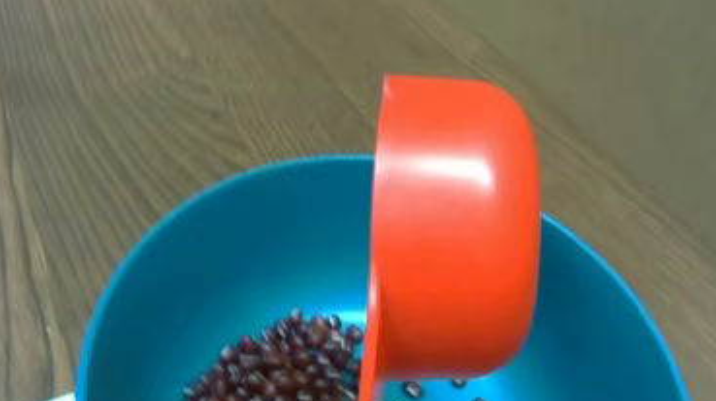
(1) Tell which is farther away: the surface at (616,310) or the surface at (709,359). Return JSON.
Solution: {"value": "surface at (709,359)"}
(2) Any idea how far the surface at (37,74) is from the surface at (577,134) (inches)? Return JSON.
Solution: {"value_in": 15}
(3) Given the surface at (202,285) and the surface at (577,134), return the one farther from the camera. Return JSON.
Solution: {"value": "surface at (577,134)"}
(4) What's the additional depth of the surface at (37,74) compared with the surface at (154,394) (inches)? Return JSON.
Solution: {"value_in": 8}
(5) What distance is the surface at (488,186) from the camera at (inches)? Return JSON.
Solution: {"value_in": 4}
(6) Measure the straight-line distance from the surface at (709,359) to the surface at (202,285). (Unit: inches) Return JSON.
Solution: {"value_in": 11}
